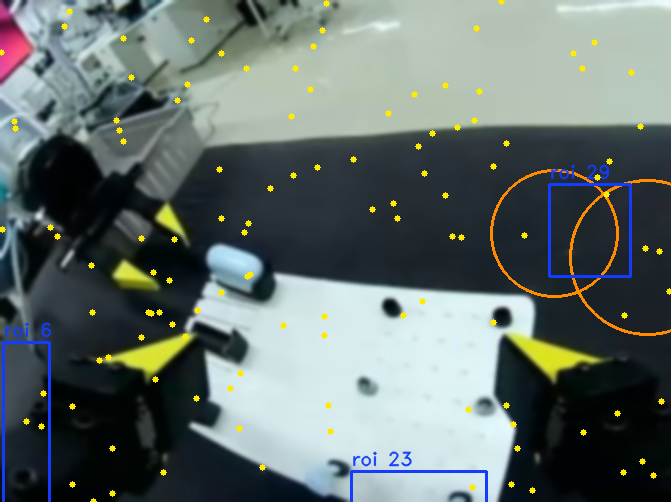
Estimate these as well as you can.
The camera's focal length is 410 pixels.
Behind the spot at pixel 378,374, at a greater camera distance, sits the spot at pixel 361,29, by 216 centimetres.
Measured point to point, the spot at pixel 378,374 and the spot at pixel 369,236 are 13 centimetres apart.
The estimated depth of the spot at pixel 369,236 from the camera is 35 centimetres.
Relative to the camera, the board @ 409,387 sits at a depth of 26 centimetres.
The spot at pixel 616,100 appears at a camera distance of 120 centimetres.
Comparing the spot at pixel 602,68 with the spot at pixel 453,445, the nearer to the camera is the spot at pixel 453,445.
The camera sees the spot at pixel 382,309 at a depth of 30 centimetres.
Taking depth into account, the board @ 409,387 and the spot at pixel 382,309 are 7 centimetres apart.
